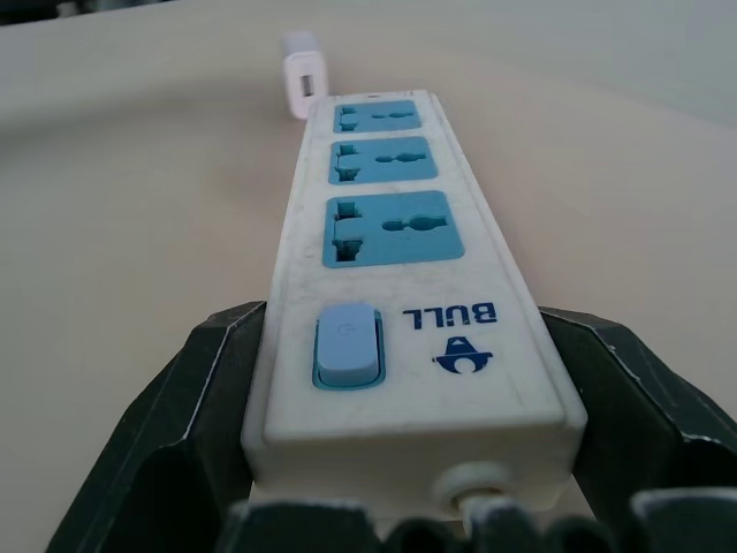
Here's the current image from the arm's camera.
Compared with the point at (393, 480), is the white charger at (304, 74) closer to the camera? no
